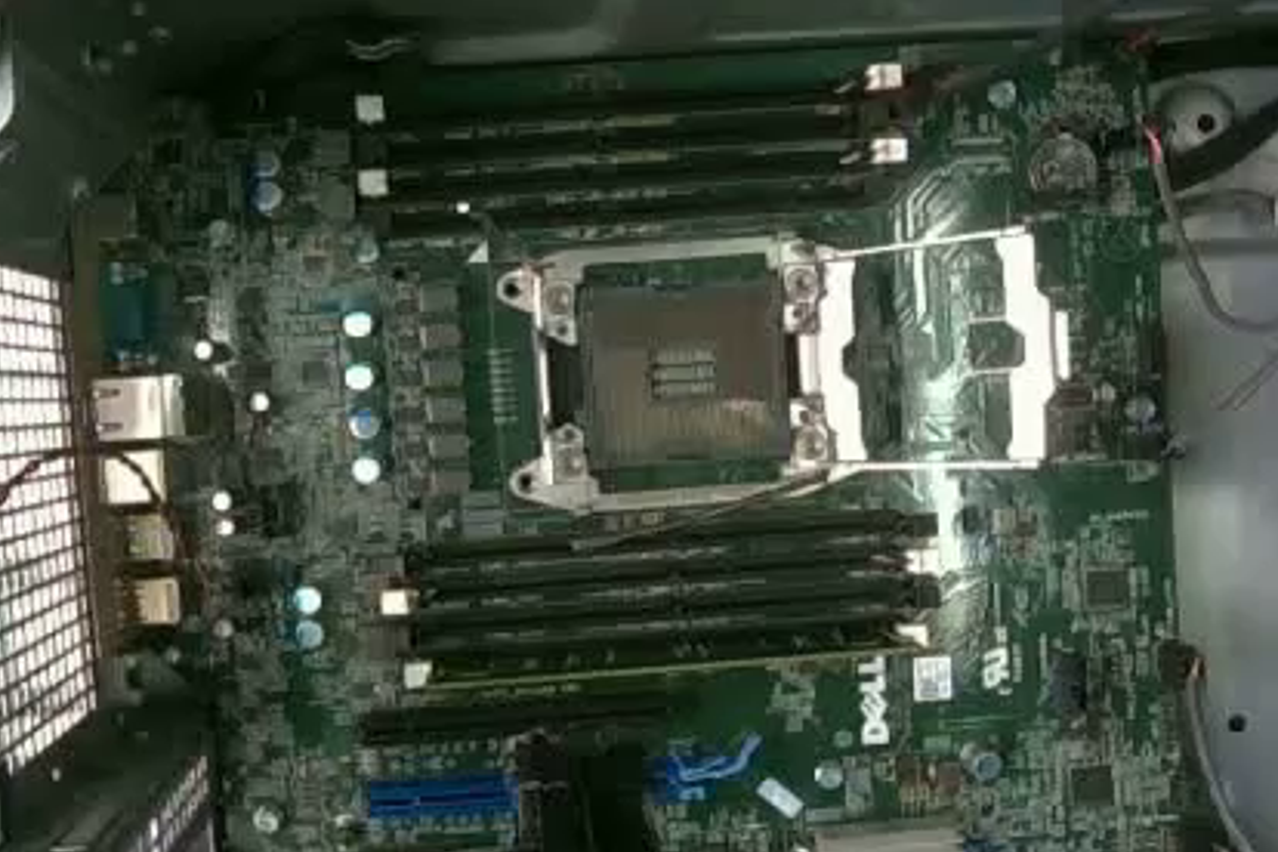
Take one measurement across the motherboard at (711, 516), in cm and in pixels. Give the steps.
Real size ≈ 30.0 cm
Edges: (118, 539), (1167, 499)
Size in pixels = √((1167 - 118)² + (539 - 499)²) = 1050 px
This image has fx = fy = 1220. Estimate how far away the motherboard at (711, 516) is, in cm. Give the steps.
Distance = focal length × real size / size in pixels = 1220 × 30.0 / 1050 = 34.9 cm
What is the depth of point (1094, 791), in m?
0.354
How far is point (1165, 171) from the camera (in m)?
0.332
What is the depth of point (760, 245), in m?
0.348
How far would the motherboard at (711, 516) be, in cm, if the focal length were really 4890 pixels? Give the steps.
Distance = focal length × real size / size in pixels = 4890 × 30.0 / 1050 = 139.7 cm
